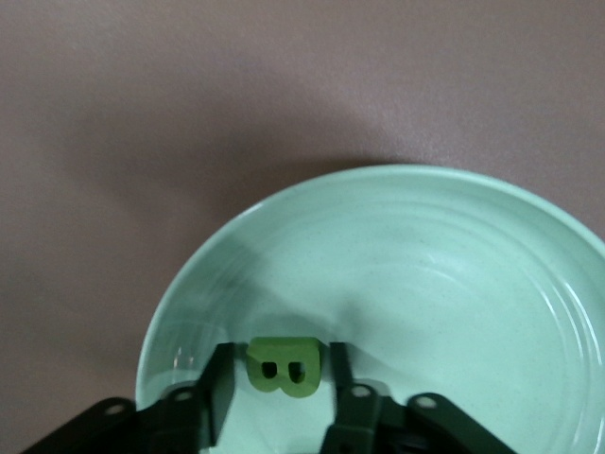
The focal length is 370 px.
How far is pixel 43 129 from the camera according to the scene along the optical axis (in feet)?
0.480

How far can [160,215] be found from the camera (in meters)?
0.151

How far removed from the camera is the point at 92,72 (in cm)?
14.2

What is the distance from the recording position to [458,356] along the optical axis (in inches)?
6.10

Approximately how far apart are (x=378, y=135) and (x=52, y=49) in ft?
0.429

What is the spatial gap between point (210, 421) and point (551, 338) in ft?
0.451

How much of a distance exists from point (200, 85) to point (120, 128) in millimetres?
37

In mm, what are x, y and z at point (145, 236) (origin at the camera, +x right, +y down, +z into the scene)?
(-67, 4, 153)

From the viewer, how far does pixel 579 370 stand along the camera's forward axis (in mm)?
148

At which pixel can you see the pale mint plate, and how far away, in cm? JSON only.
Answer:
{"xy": [453, 275], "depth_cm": 14.9}

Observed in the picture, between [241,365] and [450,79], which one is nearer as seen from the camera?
[450,79]

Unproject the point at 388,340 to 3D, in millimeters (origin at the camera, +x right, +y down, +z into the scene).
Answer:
(35, 47, 155)

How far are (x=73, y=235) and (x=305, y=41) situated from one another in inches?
4.91

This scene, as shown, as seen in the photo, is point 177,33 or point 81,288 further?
point 81,288

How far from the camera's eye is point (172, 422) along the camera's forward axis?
100 mm

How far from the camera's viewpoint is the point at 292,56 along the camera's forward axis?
13.8 centimetres

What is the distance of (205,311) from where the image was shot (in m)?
0.148
